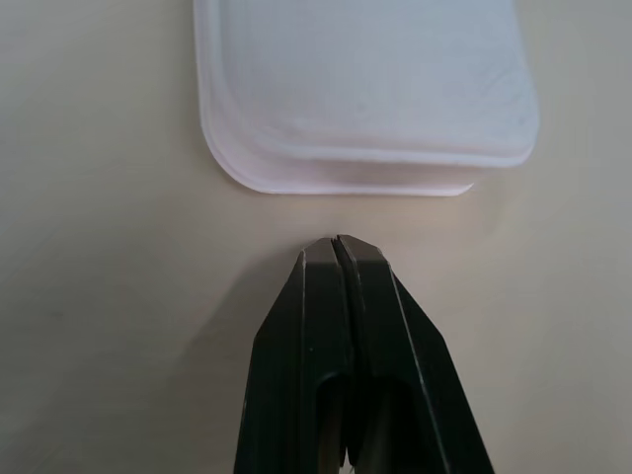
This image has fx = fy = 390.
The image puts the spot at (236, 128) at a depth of 8 centimeters.
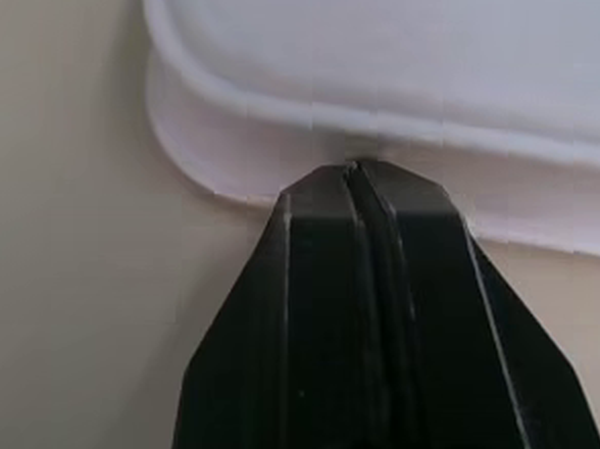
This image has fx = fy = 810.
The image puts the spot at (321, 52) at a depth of 9 centimeters.
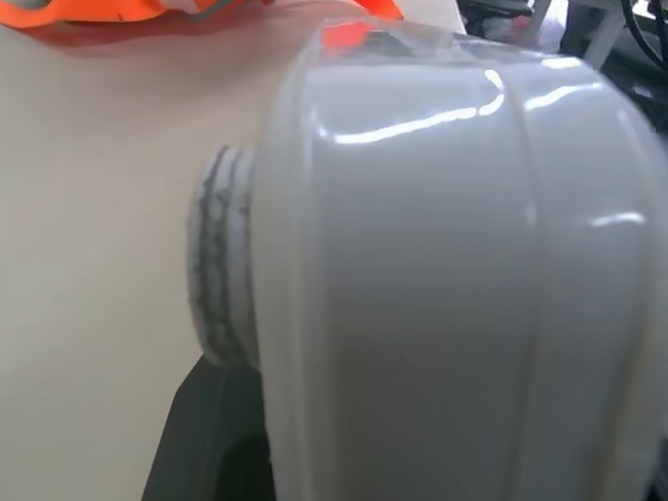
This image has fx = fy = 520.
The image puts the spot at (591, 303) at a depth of 5 centimeters.
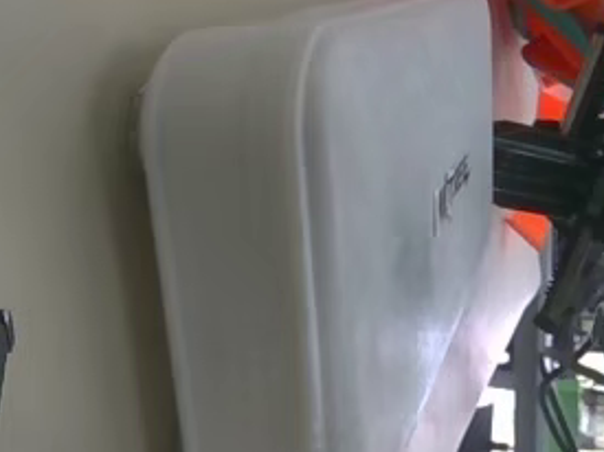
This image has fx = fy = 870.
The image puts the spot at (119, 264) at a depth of 12 centimeters.
